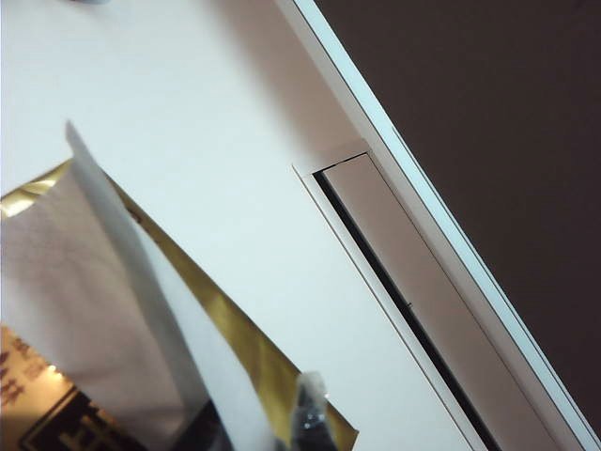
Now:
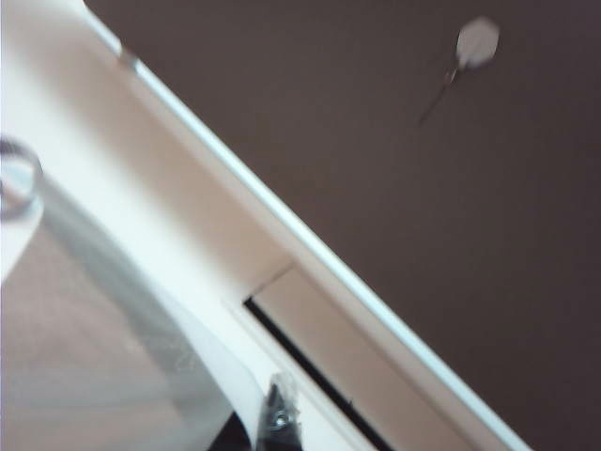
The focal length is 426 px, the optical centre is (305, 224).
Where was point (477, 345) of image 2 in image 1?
[549, 283]
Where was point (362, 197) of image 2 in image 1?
[468, 89]
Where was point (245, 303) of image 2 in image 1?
[314, 174]
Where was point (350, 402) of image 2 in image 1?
[408, 304]
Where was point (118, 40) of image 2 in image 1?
out of view
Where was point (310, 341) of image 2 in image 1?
[374, 235]
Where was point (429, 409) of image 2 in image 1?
[477, 335]
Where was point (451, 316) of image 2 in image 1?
[530, 246]
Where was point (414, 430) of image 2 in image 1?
[462, 351]
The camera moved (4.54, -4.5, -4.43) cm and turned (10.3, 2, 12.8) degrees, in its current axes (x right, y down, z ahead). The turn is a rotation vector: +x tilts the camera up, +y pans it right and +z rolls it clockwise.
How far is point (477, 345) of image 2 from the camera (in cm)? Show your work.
In image 1: (549, 283)
Lens distortion: small
With the camera's turn undone = (549, 283) rotated by (-10.3, -2, -12.8) degrees = (552, 306)
Parallax in x = 552 - 477 = 75 px
Pixels from centre = 552 - 305 = 247 px
Depth = (focal length * move right - pixels from centre * move ahead) / parallax = (426 * 4.54 - 247 * (-4.43)) / 75 = (1934.04 - (-1094.21)) / 75 = 3028.25 / 75 = 40.4 cm
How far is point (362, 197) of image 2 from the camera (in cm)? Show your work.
In image 1: (468, 89)
Lens distortion: small
With the camera's turn undone = (468, 89) rotated by (-10.3, -2, -12.8) degrees = (421, 141)
Parallax in x = 421 - 362 = 59 px
Pixels from centre = 421 - 305 = 116 px
Depth = (focal length * move right - pixels from centre * move ahead) / parallax = (426 * 4.54 - 116 * (-4.43)) / 59 = (1934.04 - (-513.88)) / 59 = 2447.92 / 59 = 41.5 cm
